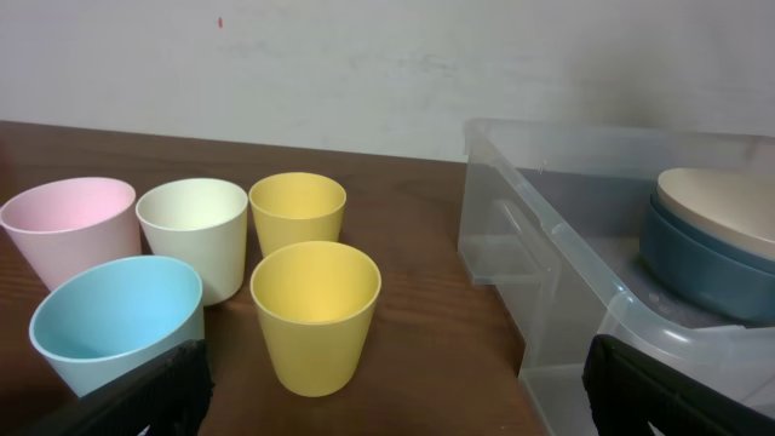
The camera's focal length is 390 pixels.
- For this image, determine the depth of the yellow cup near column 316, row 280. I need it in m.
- The camera is separated from the yellow cup near column 316, row 280 by 0.272 m.
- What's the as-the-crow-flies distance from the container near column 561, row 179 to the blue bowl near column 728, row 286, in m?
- The straight-line distance between the container near column 561, row 179 and the blue bowl near column 728, row 286 is 0.167 m.
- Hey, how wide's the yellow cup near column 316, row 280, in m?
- The width across the yellow cup near column 316, row 280 works out to 0.068 m.
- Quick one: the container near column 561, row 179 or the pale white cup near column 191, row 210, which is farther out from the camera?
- Between the pale white cup near column 191, row 210 and the container near column 561, row 179, the more distant from the lens is the container.
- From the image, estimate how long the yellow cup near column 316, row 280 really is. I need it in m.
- Taking its longest dimension, the yellow cup near column 316, row 280 measures about 0.099 m.
